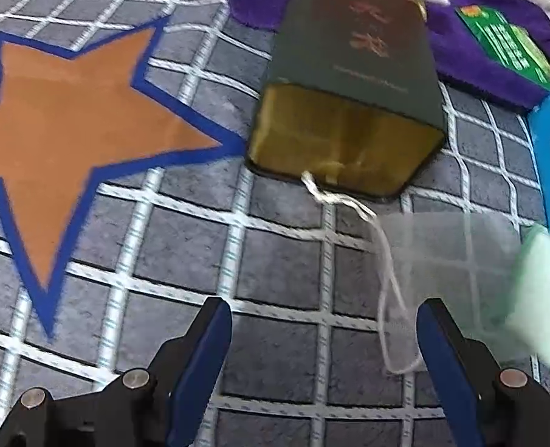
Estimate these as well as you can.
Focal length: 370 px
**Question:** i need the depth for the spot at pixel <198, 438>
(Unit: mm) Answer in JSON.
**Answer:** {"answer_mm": 122}

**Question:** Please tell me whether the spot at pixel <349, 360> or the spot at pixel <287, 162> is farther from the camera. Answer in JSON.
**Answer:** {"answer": "spot at pixel <287, 162>"}

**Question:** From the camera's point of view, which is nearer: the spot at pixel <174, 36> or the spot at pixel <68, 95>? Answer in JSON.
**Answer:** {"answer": "spot at pixel <68, 95>"}

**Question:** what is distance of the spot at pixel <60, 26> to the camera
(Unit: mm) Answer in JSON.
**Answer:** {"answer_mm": 195}

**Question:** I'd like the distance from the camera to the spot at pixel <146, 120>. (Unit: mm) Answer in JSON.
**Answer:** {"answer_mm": 176}

